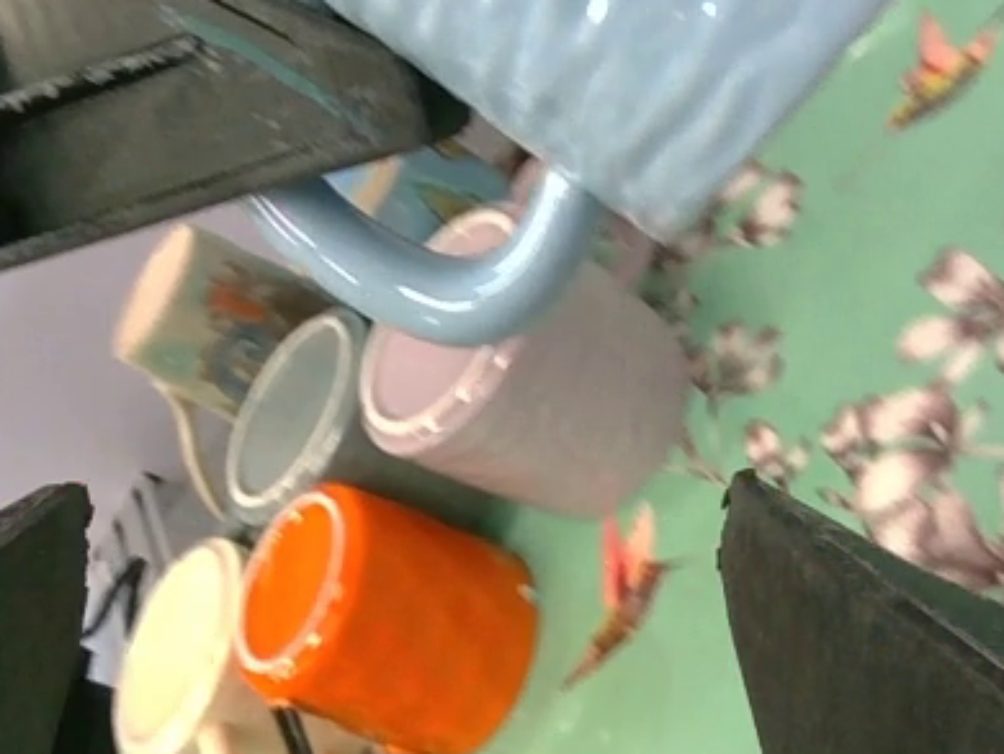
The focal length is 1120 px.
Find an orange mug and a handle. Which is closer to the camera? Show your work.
Orange mug: at (392, 618), depth: about 38.9 cm
Handle: at (462, 299), depth: about 17.0 cm
Compare the depths: 17.0 < 38.9
Answer: handle
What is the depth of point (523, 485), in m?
0.399
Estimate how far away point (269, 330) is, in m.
0.528
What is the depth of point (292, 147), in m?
0.165
